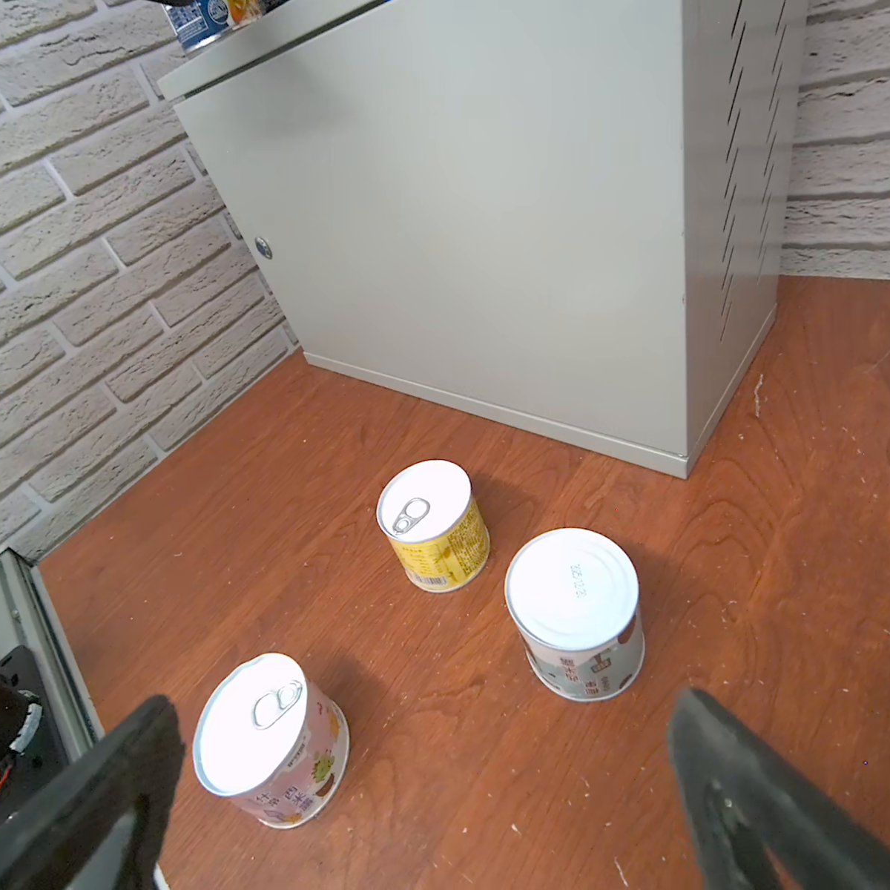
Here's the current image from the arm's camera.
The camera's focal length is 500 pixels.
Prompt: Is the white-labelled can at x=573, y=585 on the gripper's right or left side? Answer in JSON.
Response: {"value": "right"}

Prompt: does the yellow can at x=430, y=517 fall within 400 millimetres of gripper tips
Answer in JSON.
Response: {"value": true}

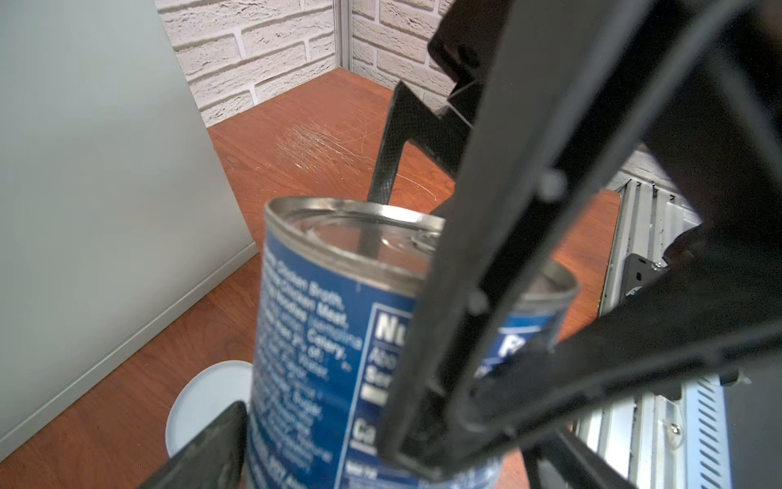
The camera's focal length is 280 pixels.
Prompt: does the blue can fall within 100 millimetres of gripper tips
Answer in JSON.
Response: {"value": true}

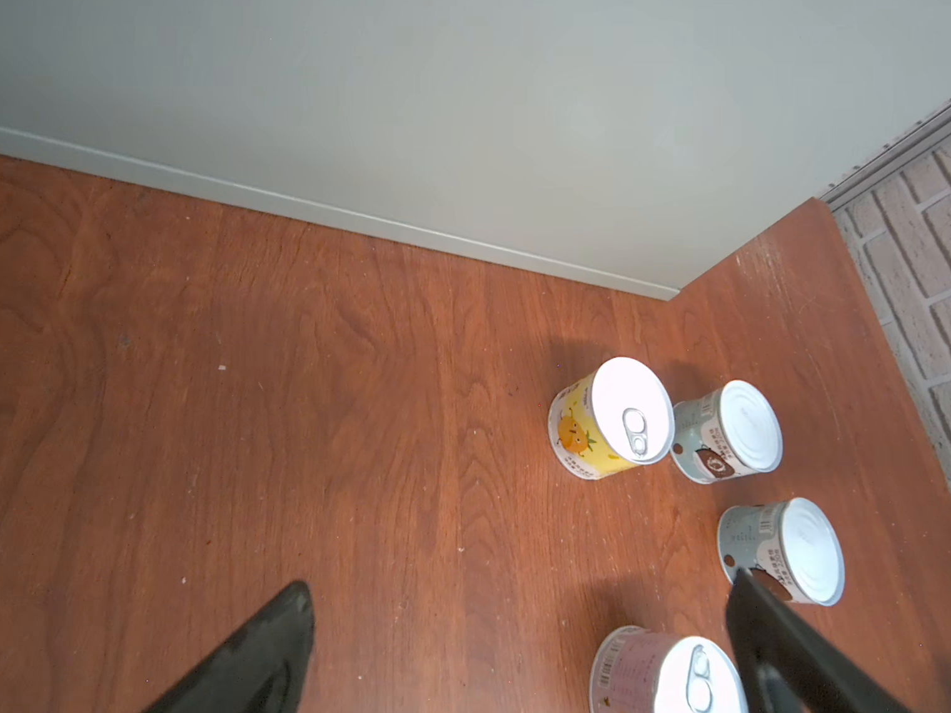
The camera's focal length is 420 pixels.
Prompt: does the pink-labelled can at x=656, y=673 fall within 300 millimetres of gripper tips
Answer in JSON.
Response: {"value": true}

